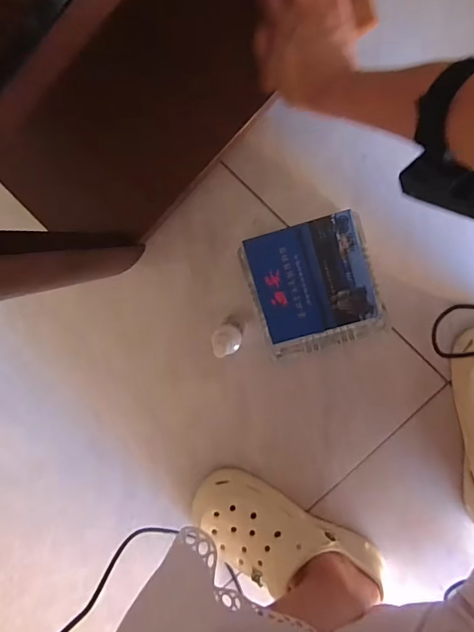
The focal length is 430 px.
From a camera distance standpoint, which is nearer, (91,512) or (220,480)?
(220,480)

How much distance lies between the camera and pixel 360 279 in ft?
1.536

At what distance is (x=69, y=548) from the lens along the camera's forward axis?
2.148 ft

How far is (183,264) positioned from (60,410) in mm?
283

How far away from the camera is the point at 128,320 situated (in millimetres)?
582

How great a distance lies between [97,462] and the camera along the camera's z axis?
0.640 m

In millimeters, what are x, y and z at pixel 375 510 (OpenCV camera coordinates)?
(182, 249, 582)

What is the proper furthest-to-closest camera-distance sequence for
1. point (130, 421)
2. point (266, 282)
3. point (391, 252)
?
point (130, 421)
point (391, 252)
point (266, 282)

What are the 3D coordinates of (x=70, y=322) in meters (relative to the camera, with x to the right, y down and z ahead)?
(-0.226, 0.005, 0.593)

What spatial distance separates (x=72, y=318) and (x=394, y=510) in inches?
19.53

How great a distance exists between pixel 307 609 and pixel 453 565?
23.3cm

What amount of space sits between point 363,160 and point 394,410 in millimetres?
320

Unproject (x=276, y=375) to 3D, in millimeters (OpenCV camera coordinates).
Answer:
(52, 74, 565)

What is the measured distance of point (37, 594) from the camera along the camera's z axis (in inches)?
26.34

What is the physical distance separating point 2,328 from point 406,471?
0.572 m

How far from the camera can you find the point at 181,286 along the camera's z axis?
567 mm

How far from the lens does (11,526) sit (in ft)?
2.204

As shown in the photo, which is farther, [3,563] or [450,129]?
[3,563]

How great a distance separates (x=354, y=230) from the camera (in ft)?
1.507

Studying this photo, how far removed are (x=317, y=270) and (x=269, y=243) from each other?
0.203 feet

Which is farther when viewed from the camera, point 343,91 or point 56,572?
point 56,572

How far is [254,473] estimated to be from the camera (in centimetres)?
59.6

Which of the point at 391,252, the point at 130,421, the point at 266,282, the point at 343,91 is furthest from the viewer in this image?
the point at 130,421
